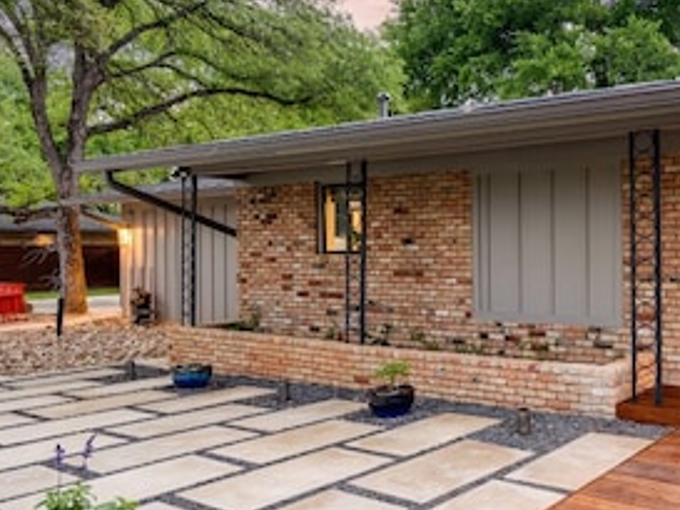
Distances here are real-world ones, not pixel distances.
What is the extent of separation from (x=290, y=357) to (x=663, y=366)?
408 cm

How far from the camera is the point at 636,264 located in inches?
238

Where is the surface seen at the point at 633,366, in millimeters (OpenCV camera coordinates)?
(2545, 982, 5581)

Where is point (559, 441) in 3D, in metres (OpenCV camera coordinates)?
(1.63, 1.39, 4.90)

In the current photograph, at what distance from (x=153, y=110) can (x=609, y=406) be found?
1308 cm

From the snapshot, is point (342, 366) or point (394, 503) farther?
point (342, 366)

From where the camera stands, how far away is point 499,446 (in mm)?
4943

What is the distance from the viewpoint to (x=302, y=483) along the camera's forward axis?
14.9 feet

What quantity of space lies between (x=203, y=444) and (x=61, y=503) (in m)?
2.60

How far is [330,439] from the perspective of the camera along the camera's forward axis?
5569mm

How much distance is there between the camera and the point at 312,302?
933cm

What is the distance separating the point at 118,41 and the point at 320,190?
7937mm

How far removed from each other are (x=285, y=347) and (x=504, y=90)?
12.2 metres

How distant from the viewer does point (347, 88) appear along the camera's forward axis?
1463 centimetres

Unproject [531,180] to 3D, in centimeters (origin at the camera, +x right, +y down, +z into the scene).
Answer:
(200, -78, 687)

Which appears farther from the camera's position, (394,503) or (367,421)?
(367,421)

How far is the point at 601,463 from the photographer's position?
428 cm

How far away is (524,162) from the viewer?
683 centimetres

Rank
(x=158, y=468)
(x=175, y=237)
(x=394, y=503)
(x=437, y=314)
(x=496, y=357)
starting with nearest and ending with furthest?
(x=394, y=503)
(x=158, y=468)
(x=496, y=357)
(x=437, y=314)
(x=175, y=237)

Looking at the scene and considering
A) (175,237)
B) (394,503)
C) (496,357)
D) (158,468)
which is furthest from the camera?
(175,237)

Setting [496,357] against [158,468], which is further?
[496,357]

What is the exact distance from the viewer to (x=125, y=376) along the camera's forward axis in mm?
8942

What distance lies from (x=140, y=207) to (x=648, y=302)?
1085cm
